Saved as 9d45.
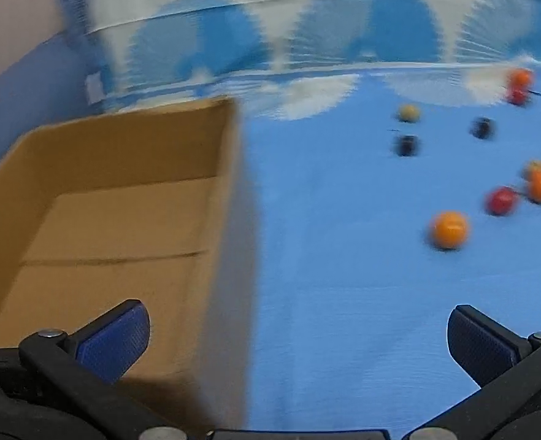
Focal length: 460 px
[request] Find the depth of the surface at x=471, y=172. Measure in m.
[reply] 0.531 m.
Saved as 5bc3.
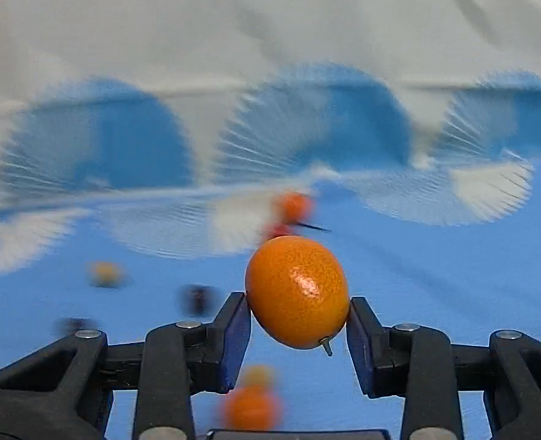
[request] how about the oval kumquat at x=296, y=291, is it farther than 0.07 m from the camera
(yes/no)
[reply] Yes.
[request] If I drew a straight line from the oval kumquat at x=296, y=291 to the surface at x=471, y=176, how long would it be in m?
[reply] 0.527 m.
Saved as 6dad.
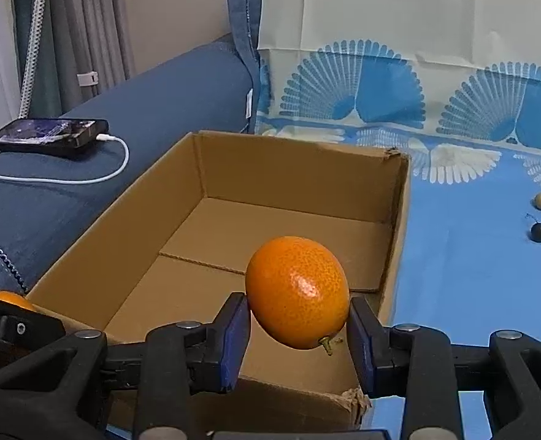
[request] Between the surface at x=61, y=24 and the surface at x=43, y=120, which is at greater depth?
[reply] The surface at x=61, y=24.
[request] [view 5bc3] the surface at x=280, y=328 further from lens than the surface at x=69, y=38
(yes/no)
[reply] No.
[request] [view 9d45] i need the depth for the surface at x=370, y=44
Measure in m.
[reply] 0.739 m.
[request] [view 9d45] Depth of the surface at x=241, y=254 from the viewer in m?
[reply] 0.407 m.
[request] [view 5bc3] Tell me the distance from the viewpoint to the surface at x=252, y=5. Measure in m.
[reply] 0.537 m.
